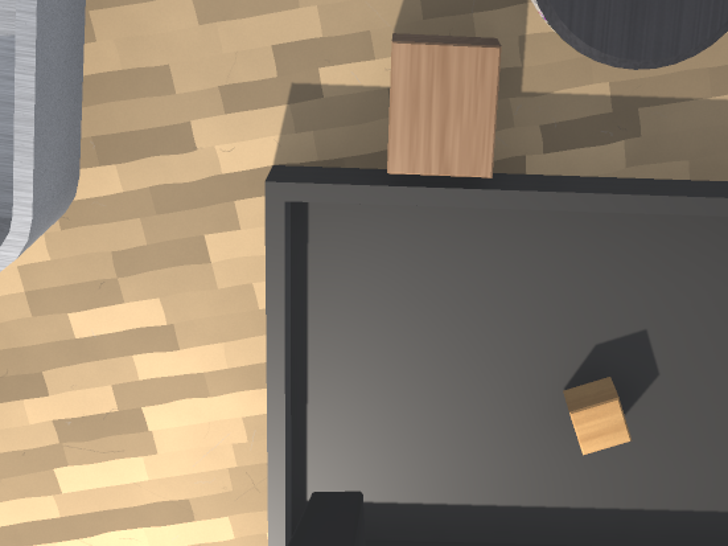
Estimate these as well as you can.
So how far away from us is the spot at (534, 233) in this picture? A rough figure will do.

From the look of it, the spot at (534, 233) is 441mm from the camera.

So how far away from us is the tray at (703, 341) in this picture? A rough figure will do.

From the look of it, the tray at (703, 341) is 454mm from the camera.

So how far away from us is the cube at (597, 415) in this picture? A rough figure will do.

From the look of it, the cube at (597, 415) is 444mm from the camera.

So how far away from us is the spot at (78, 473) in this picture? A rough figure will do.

From the look of it, the spot at (78, 473) is 491mm from the camera.

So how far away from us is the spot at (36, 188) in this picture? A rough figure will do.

From the look of it, the spot at (36, 188) is 390mm from the camera.

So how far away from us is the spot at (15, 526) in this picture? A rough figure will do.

From the look of it, the spot at (15, 526) is 502mm from the camera.

